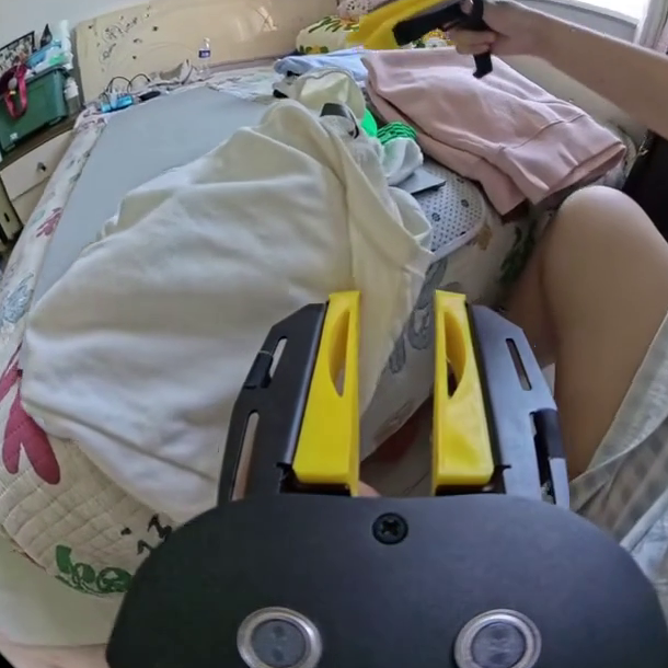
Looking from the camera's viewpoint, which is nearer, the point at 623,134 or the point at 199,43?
the point at 623,134

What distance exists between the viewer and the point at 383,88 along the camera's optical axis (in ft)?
1.172

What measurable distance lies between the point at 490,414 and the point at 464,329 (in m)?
0.032

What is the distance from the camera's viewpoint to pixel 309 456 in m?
0.071

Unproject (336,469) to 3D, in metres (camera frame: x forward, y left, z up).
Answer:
(0.068, 0.000, -0.031)

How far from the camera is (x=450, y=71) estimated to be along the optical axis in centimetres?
34.2

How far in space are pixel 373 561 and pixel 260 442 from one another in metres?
0.040

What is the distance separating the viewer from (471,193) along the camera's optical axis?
30.3 cm

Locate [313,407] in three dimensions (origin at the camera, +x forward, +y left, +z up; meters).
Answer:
(0.081, 0.006, -0.019)

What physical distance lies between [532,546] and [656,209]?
1.062 metres

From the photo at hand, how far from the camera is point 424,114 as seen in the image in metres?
0.329

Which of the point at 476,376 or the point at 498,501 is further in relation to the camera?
the point at 476,376

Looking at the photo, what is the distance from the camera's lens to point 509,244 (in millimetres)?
344

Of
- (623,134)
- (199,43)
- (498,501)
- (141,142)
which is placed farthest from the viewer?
(199,43)

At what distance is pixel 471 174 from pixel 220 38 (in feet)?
7.019

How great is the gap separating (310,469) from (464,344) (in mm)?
57

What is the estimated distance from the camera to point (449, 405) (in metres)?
0.075

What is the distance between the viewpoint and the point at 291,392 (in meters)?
0.085

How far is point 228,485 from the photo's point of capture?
69 millimetres

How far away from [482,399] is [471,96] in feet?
1.418

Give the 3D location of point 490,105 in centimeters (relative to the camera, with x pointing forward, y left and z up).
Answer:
(29.7, -19.7, 30.2)

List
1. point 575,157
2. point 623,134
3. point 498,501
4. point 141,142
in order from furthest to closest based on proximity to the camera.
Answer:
point 623,134 > point 141,142 > point 575,157 > point 498,501

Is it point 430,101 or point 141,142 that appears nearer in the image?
point 430,101
